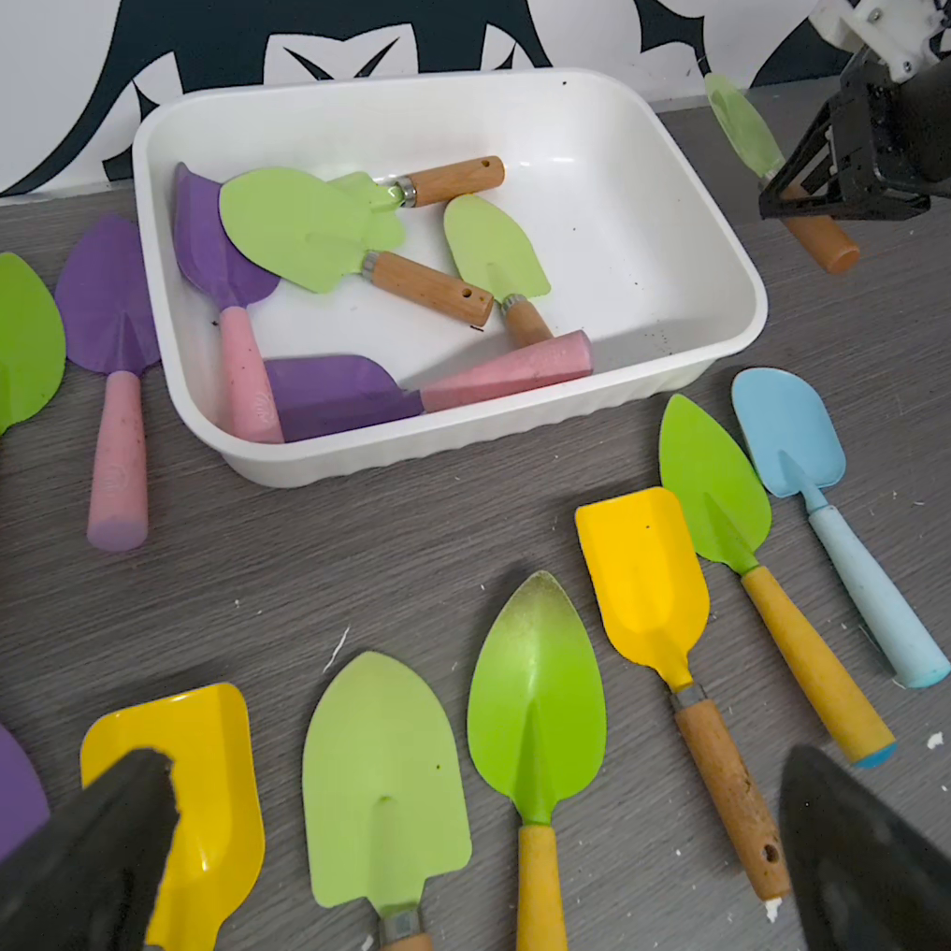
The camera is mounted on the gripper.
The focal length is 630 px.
Q: If a detector's box slid from the pink shovel handle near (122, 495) onto the pale blue shovel near (789, 433) by mistake, did it slide left or right? Answer in JSON.
A: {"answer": "right"}
Q: To slide the pink shovel handle horizontally in the image until it touches the lime green shovel near (378, 768), which way does the pink shovel handle move, right or left? Answer in JSON.
A: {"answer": "right"}
Q: Working rightmost-first in the camera view, which should be grasped before the other, the lime green shovel near (378, 768) or the pale blue shovel near (789, 433)? Answer in JSON.
A: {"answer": "the pale blue shovel"}
Q: To stretch a string straight from the camera to one object, which needs the longer string, the lime green shovel near (378, 768) or the pale blue shovel near (789, 433)? Answer in JSON.
A: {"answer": "the pale blue shovel"}
Q: Is the claim 'the lime green shovel near (378, 768) is nearer the camera than the pale blue shovel near (789, 433)' false? Answer in JSON.
A: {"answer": "no"}
